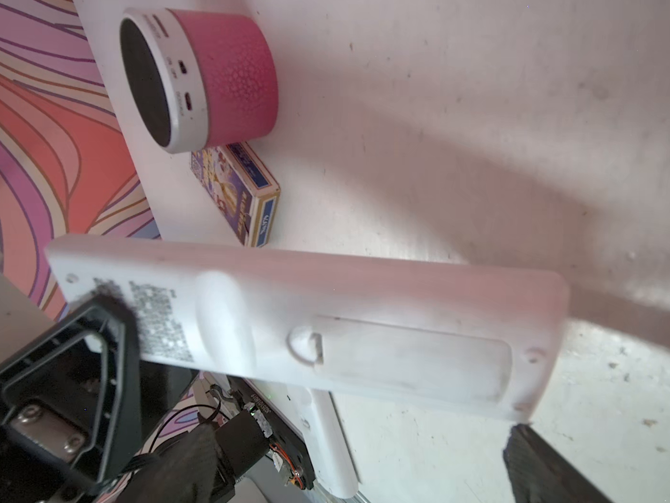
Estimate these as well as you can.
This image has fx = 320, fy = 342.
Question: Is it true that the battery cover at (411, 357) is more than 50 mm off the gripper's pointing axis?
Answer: no

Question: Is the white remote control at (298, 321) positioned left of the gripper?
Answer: yes

